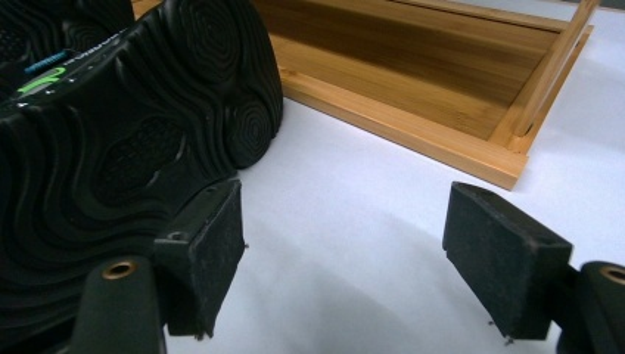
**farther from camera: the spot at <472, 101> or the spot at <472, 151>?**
spot at <472, 101>

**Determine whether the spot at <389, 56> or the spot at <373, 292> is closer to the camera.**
spot at <373, 292>

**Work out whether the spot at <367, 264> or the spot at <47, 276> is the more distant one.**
spot at <367, 264>

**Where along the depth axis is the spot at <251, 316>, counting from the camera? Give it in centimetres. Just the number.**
12.4

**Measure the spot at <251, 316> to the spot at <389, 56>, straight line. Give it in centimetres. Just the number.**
22.1

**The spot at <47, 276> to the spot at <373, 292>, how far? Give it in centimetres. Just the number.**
11.4

